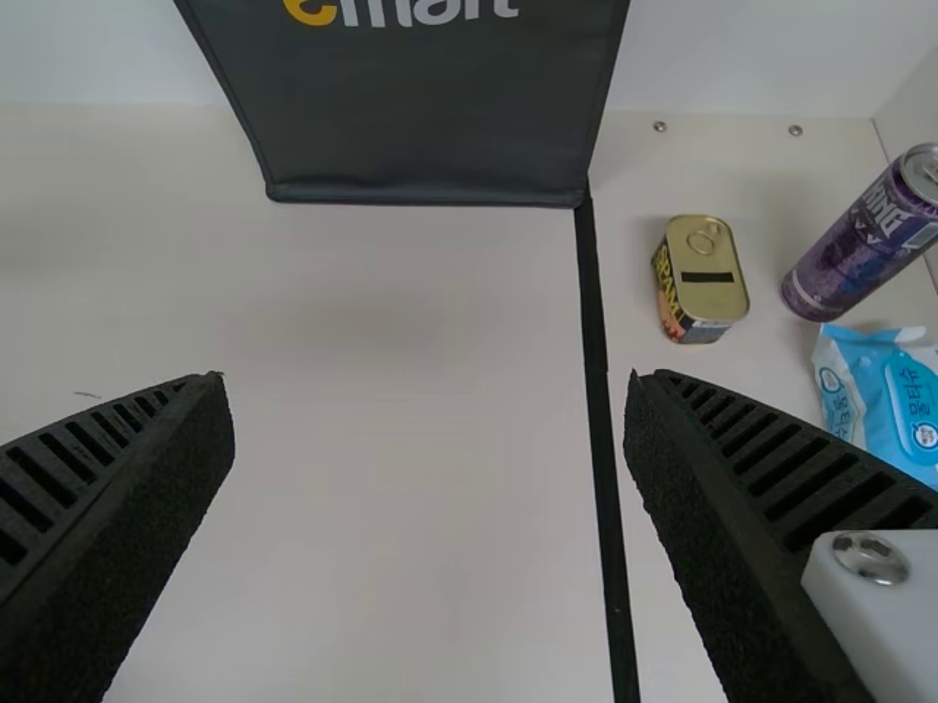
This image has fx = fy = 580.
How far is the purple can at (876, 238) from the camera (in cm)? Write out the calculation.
Real span ~ 5.7 cm
Edge pixels: (847, 210), (907, 267)
Span in pixels = sqrt((907 - 847)**2 + (267 - 210)**2) = 83 px
Depth = focal length * real span / span in pixels = 580 * 5.7 / 83 = 39.8 cm
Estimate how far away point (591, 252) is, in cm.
51.9
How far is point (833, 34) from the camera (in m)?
0.516
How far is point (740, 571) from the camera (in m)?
0.069
